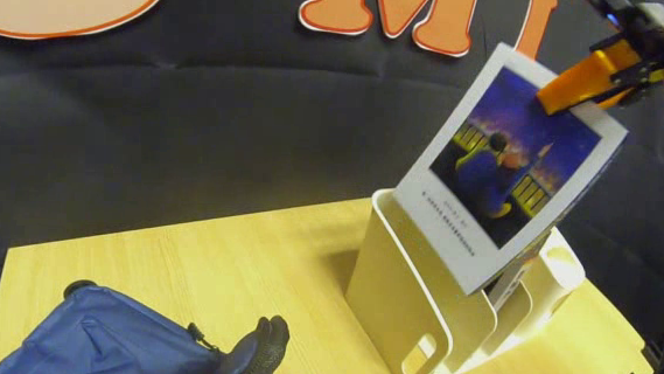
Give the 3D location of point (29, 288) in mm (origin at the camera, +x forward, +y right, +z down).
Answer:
(401, -443, 165)

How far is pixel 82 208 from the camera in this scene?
0.496m

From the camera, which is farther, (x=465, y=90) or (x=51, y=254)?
(x=465, y=90)

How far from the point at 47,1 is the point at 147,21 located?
0.129 metres

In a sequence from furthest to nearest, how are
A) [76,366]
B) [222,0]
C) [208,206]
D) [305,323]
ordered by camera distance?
[208,206] > [305,323] > [222,0] > [76,366]

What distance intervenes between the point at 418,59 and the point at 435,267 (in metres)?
0.378

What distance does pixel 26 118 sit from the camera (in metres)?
0.359

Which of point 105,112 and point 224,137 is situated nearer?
point 105,112

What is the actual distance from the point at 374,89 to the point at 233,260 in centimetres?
39.3

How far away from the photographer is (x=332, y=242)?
0.662 metres

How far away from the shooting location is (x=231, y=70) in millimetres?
471

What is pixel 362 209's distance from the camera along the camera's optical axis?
77.7cm

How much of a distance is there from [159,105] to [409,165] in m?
0.521

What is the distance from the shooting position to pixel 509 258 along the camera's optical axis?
0.338 m

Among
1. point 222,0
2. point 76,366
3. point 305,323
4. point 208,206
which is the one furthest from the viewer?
point 208,206

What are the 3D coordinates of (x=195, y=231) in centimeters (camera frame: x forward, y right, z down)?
(61.1, -23.6, 8.7)

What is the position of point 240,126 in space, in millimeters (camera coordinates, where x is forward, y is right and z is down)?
(545, -132, -105)

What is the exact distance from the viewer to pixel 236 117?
528mm

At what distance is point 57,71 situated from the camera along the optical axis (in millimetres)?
352

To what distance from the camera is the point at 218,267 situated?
0.551 metres

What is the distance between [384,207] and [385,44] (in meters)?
0.283

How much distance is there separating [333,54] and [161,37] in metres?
0.241

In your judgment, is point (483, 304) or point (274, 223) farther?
point (274, 223)
